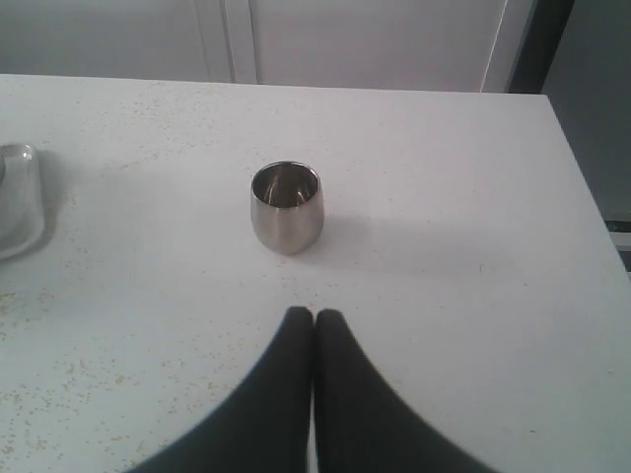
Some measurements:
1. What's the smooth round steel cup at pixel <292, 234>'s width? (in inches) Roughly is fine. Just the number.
3
